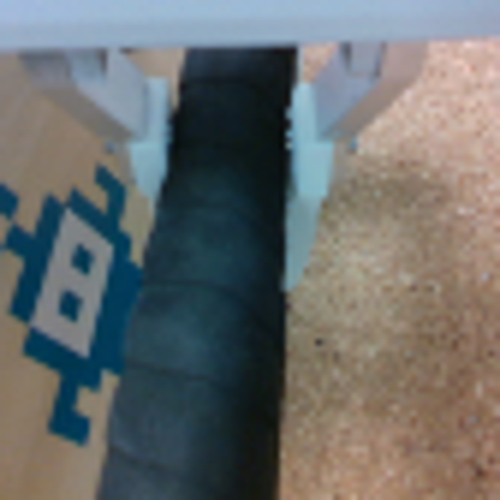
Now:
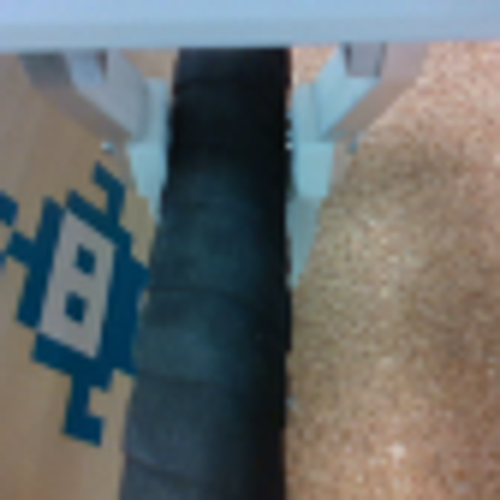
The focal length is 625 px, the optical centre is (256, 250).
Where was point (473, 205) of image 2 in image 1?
out of view
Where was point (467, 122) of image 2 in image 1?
out of view
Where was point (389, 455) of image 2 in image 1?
out of view
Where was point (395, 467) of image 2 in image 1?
out of view
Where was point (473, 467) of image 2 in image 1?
out of view
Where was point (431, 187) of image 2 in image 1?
out of view
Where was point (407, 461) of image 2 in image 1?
out of view
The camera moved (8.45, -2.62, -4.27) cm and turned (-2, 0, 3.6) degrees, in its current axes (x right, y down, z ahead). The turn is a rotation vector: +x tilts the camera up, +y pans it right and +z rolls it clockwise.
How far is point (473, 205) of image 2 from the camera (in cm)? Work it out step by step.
Same point in image 1: out of view, so can't triangulate
Estimated depth: about 27.7 cm
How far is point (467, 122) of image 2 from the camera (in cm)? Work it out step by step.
Same point in image 1: out of view, so can't triangulate
Estimated depth: about 29.8 cm
